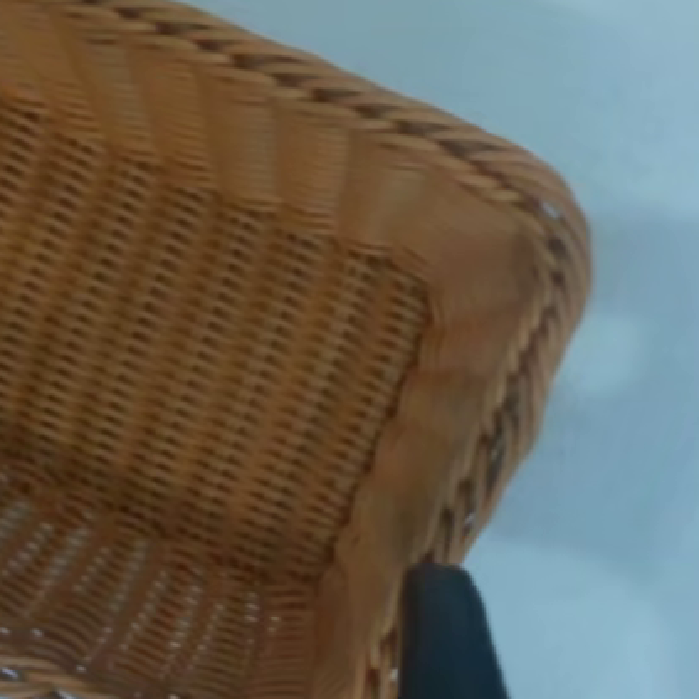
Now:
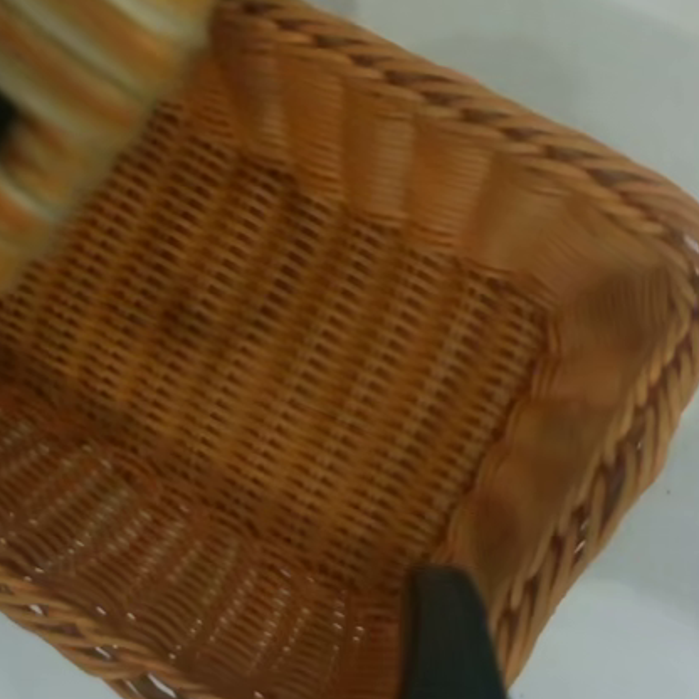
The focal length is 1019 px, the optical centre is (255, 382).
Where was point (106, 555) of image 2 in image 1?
[7, 572]
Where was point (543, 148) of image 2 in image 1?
[396, 124]
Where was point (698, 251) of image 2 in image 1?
[555, 216]
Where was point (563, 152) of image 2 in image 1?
[415, 125]
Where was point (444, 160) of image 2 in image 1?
[305, 142]
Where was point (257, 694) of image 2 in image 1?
[173, 697]
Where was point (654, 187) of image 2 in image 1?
[507, 155]
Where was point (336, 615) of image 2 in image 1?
[250, 608]
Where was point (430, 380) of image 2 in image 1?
[321, 363]
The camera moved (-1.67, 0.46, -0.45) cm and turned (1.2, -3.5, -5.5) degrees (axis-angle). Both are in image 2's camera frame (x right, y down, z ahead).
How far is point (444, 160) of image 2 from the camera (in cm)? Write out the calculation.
Match in image 1: (305, 142)
Lens distortion: small
Corrected for the turn = (305, 142) rotated by (-1.2, 3.5, 5.5) degrees = (389, 172)
Parallax in x = 389 − 444 = -55 px
Pixels from centre = 389 − 255 = 134 px
Depth = (focal length × move right − pixels from centre × move ahead) / parallax = (1019 × (-1.67) − 134 × (-0.45)) / (-55) = (-1701.73 − (-60.3)) / (-55) = -1641.43 / (-55) = 29.8 cm
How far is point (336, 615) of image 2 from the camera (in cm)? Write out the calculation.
Match in image 1: (250, 608)
Lens distortion: small
Corrected for the turn = (250, 608) rotated by (-1.2, 3.5, 5.5) degrees = (290, 632)
Parallax in x = 290 − 336 = -46 px
Pixels from centre = 290 − 255 = 35 px
Depth = (focal length × move right − pixels from centre × move ahead) / parallax = (1019 × (-1.67) − 35 × (-0.45)) / (-46) = (-1701.73 − (-15.75)) / (-46) = -1685.98 / (-46) = 36.7 cm
